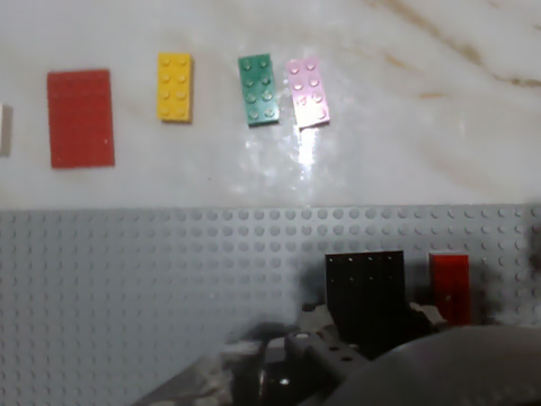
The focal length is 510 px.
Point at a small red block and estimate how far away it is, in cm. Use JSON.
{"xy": [79, 89], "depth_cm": 25.9}
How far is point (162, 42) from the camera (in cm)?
25.9
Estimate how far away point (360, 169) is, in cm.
25.6
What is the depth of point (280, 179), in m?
0.258
